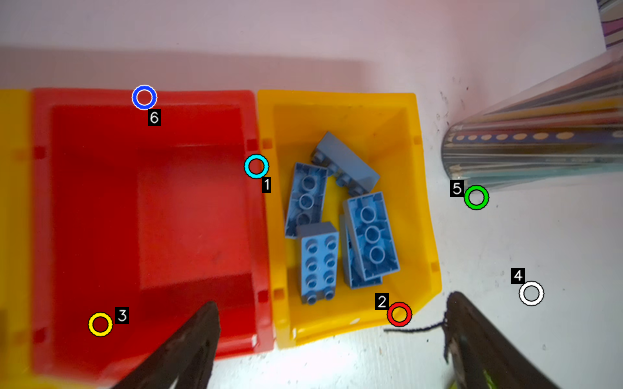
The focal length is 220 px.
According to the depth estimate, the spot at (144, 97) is 0.130 m from the camera.
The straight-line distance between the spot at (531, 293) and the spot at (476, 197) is 0.131 m.
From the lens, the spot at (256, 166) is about 0.139 m away.
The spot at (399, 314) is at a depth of 0.187 m.
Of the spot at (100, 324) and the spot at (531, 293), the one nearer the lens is the spot at (100, 324).
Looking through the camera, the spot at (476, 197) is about 0.263 m away.
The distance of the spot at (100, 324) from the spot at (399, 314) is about 0.218 m.
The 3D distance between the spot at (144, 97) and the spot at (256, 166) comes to 0.075 m.
